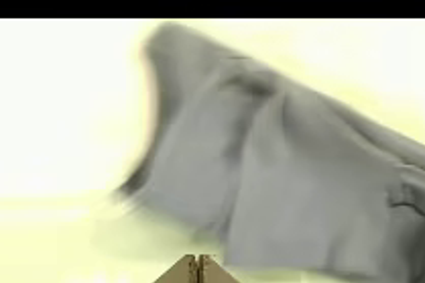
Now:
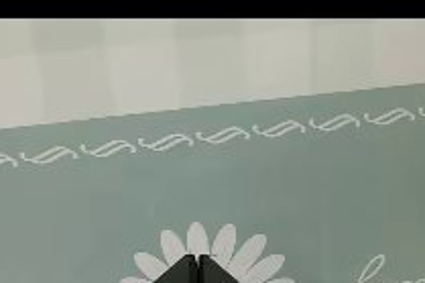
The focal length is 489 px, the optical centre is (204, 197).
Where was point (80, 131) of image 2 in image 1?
out of view
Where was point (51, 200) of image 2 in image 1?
out of view
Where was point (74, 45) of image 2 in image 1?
out of view
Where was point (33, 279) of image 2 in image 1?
out of view
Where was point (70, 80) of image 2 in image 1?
out of view
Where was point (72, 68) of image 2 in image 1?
out of view
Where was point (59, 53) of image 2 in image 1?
out of view
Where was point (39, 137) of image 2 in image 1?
out of view
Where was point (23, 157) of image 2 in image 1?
out of view
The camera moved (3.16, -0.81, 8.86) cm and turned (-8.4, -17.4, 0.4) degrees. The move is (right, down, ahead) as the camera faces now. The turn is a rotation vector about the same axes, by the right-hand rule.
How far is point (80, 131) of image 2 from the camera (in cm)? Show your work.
Same point in image 1: out of view, so can't triangulate
Estimated depth ≈ 29.2 cm
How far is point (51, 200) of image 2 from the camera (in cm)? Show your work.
Same point in image 1: out of view, so can't triangulate
Estimated depth ≈ 30.0 cm
